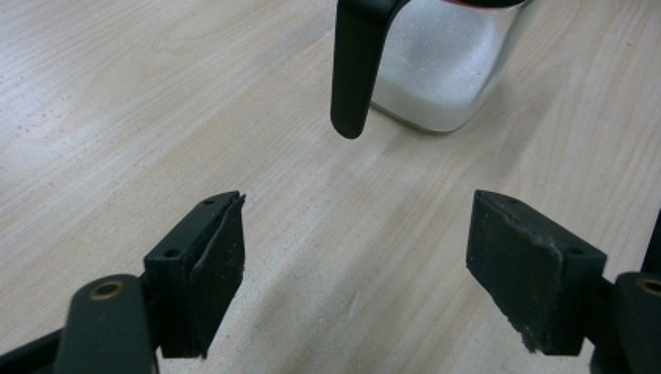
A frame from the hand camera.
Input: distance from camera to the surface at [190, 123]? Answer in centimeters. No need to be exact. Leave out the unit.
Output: 17
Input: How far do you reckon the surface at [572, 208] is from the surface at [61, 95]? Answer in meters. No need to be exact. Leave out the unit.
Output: 0.26
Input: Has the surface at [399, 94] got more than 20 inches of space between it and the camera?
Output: nope
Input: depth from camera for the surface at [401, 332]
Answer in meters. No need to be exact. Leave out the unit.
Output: 0.12
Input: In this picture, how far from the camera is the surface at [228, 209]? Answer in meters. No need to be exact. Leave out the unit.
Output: 0.09
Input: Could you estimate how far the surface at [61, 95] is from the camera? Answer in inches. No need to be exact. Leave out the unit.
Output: 7
